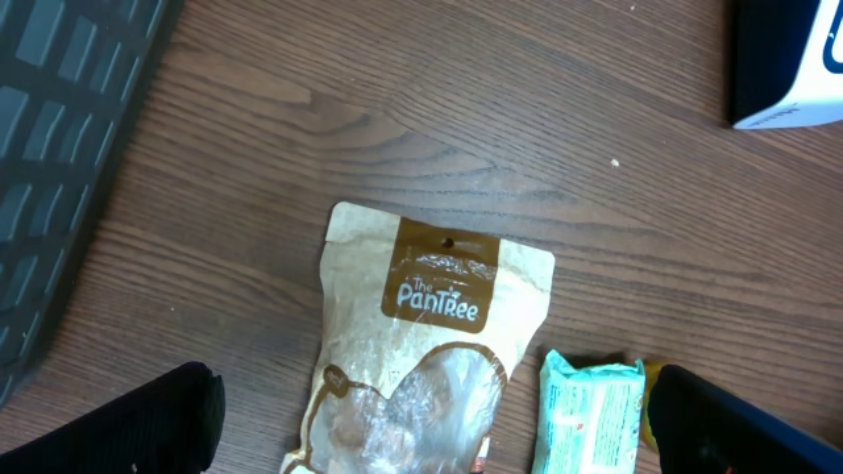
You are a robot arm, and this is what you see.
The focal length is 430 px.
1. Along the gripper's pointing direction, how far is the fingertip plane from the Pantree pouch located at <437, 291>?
15.7 centimetres.
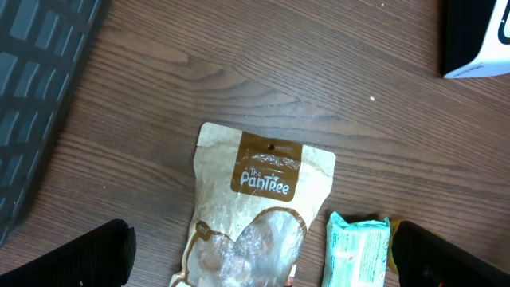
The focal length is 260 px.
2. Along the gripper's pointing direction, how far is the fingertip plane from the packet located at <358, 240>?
14.2 centimetres.
